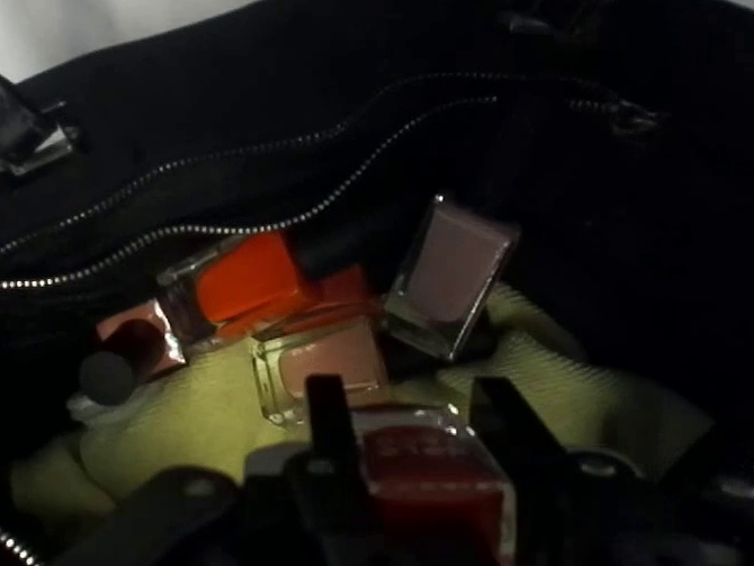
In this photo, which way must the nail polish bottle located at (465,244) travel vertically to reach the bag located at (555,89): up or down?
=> Up.
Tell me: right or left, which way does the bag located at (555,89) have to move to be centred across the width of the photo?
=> Left.
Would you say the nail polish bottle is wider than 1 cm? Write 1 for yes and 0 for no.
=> 1
